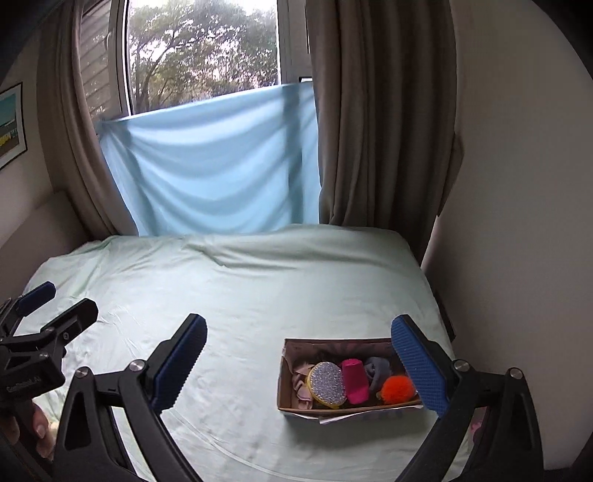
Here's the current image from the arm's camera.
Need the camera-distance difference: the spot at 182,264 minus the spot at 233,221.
-33.7cm.
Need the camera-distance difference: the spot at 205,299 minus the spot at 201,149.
-23.4cm.
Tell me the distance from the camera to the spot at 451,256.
Around 72.4cm.
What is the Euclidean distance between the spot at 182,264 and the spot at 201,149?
approx 52.9cm
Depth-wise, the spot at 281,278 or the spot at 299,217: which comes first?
The spot at 281,278 is nearer.
